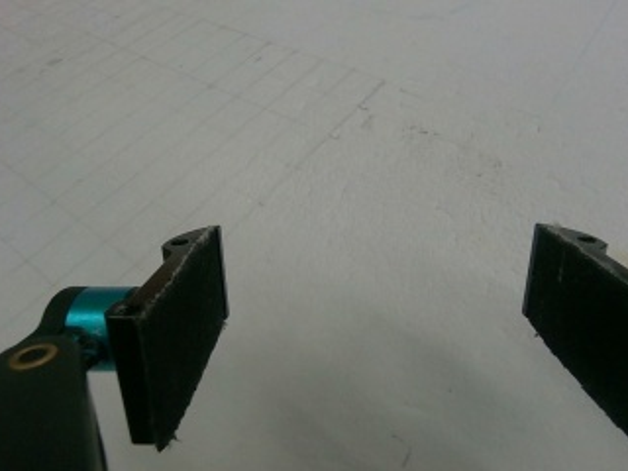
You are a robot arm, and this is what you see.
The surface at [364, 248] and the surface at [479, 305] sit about 4.4cm from each other.
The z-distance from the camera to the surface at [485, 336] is 13.0cm.
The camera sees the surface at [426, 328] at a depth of 13.4cm.
